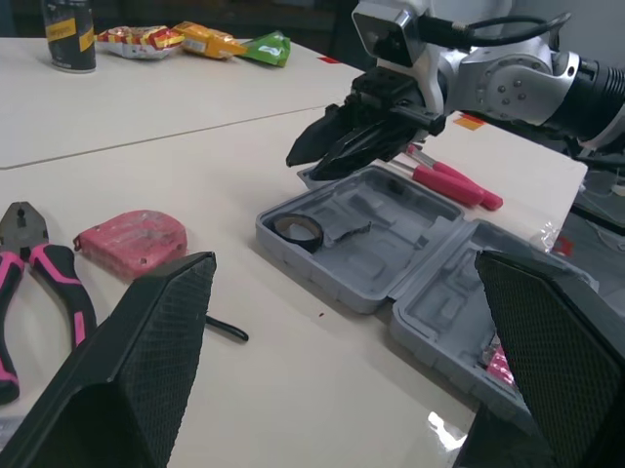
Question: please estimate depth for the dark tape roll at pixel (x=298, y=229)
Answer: 31.4 cm

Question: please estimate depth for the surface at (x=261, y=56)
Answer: 72.5 cm

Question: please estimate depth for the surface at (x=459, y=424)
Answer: 21.3 cm

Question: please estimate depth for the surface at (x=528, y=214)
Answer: 46.8 cm

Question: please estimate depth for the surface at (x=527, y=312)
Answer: 7.9 cm

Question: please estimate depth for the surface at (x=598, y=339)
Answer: 6.1 cm

